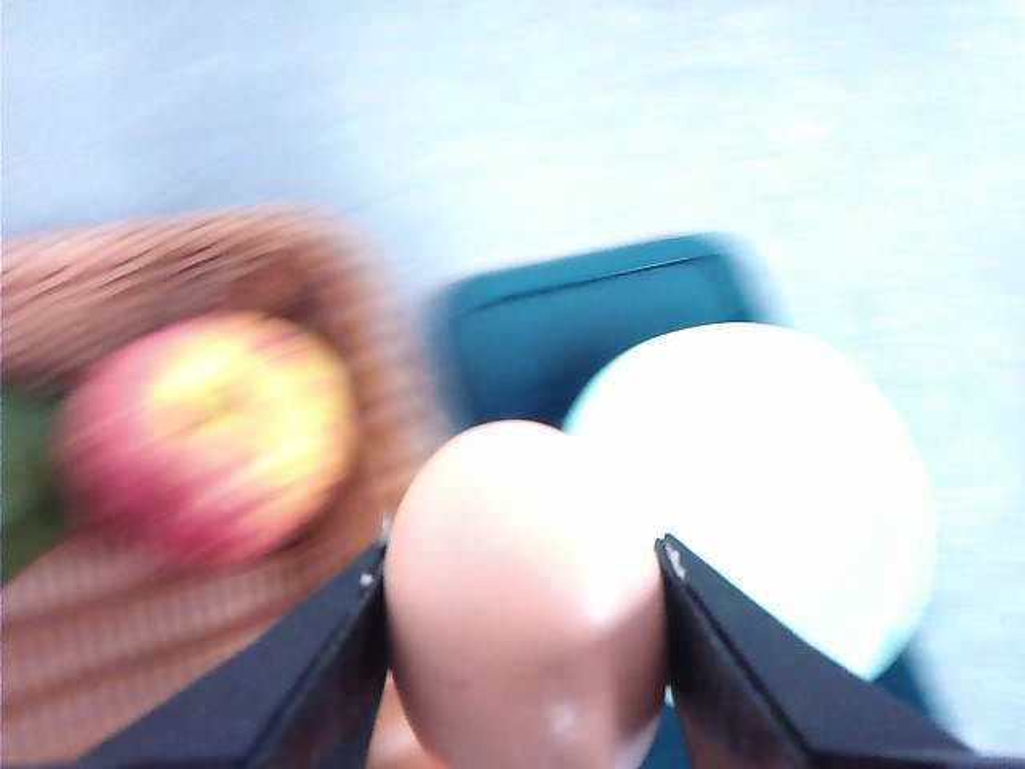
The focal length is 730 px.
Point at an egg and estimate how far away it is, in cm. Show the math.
Pixel: (524, 583)
Endpoints: (386, 595), (662, 595)
Apparent size = 662 − 386 = 276 px
Actual size ≈ 4.0 cm
Distance = focal length × actual size / apparent size = 730 × 4.0 / 276 = 10.6 cm
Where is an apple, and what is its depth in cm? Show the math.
Pixel: (209, 436)
Endpoints: (164, 328), (255, 556)
Apparent size = √((255 − 164)² + (556 − 328)²) = 245 px
Actual size ≈ 7.3 cm
Distance = focal length × actual size / apparent size = 730 × 7.3 / 245 = 21.8 cm
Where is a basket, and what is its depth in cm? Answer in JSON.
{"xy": [108, 633], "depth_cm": 23.7}
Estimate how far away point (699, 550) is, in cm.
29.4
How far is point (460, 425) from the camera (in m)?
0.303
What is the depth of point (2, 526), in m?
0.203
